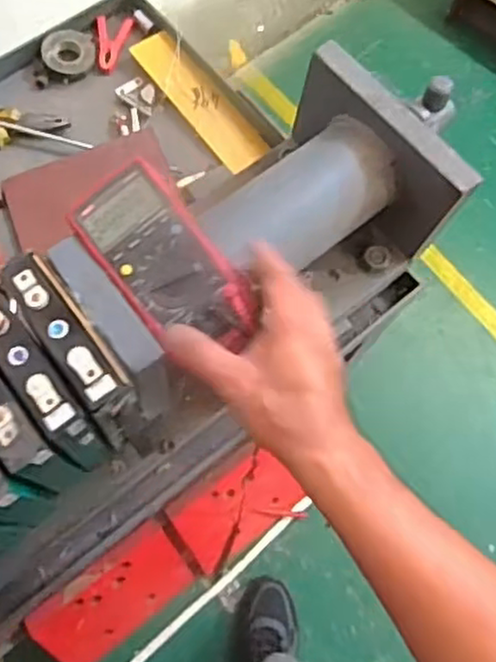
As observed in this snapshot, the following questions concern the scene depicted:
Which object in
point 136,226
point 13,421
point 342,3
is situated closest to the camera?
point 13,421

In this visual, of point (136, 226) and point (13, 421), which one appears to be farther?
point (136, 226)

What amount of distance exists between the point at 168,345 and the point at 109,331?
5.2 cm

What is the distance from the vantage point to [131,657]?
4.474ft

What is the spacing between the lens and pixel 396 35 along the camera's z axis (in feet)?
5.91

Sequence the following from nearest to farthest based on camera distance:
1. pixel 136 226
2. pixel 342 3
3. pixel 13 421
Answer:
pixel 13 421 < pixel 136 226 < pixel 342 3

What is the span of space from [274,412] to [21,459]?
0.19 meters

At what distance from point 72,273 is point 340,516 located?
0.876ft

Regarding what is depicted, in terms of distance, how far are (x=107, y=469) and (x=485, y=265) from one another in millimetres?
1277

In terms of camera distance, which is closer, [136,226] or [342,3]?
[136,226]

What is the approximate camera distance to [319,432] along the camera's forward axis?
45.5cm

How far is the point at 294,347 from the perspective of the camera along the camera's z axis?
1.553ft

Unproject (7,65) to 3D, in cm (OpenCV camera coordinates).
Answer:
(-35.3, -38.8, 93.1)

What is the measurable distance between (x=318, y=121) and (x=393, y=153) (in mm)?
96

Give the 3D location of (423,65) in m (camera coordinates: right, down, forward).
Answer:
(0.467, -0.712, 1.819)

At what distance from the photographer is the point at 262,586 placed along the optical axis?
138.0 cm

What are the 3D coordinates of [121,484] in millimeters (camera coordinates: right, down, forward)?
(-132, 154, 722)

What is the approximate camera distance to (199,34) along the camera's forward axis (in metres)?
1.71

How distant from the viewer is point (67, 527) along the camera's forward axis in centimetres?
69.1

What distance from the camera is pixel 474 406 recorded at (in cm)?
159.6

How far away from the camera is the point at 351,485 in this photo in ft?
1.46

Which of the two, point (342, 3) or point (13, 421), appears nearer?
point (13, 421)

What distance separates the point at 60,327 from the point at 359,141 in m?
0.34
